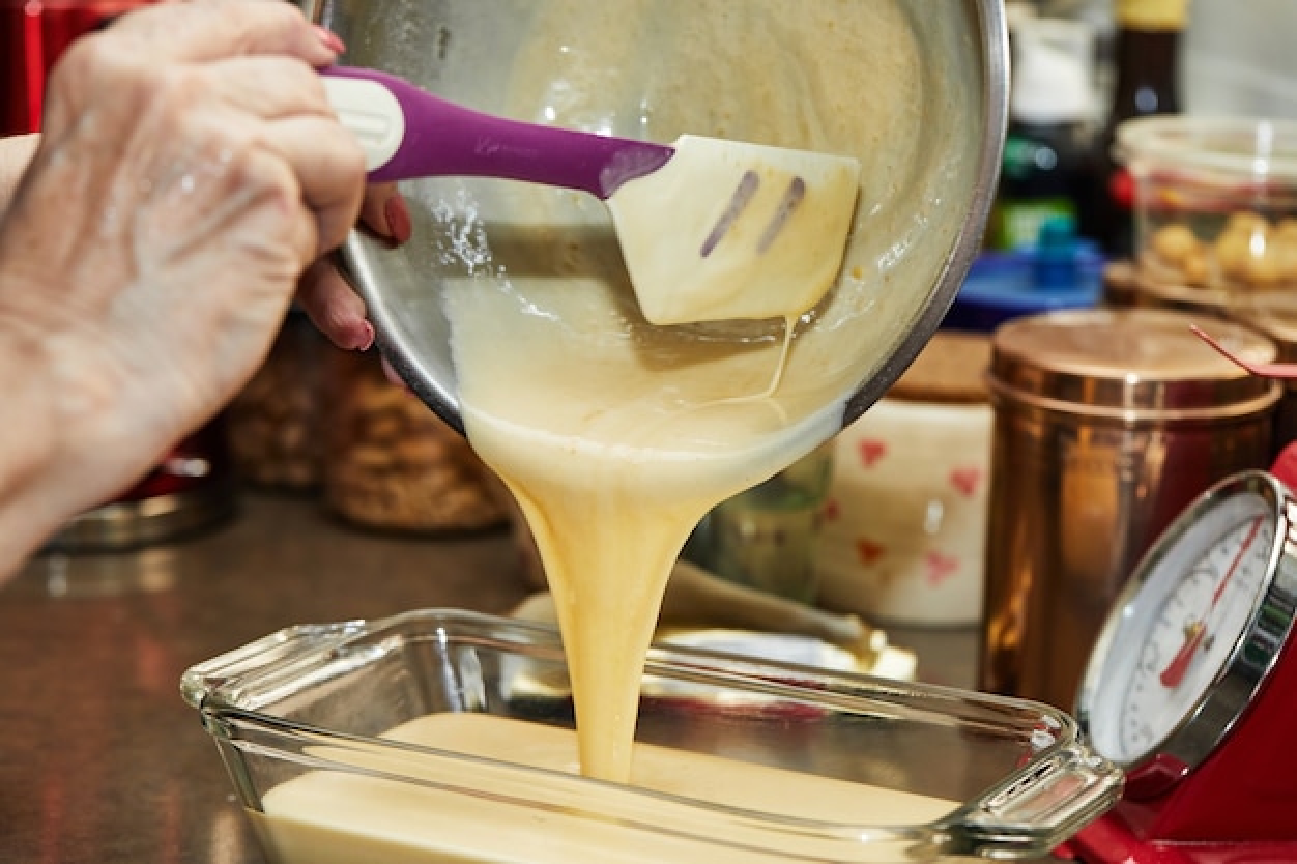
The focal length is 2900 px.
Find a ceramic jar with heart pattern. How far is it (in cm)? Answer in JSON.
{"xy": [914, 494], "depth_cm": 126.4}
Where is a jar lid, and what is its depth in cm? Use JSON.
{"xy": [1130, 365], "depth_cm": 110.7}
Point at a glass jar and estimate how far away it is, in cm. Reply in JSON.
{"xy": [400, 458], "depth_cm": 139.7}
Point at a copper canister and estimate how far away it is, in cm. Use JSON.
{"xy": [1101, 471], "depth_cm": 111.0}
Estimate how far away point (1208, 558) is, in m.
1.058
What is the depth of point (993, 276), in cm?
147.0
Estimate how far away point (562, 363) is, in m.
1.040
